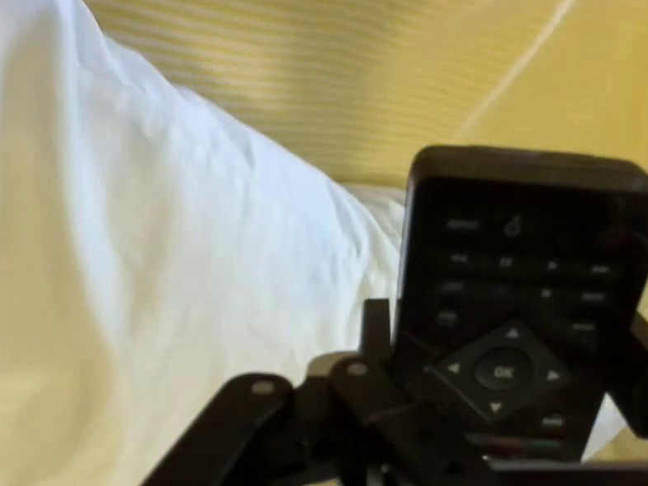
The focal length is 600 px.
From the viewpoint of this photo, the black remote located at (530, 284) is 5 in away.
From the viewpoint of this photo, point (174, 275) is 11 in away.
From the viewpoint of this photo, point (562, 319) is 5 in away.
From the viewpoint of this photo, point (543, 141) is 19 in away.
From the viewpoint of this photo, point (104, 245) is 10 in away.
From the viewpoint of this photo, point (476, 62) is 16 in away.
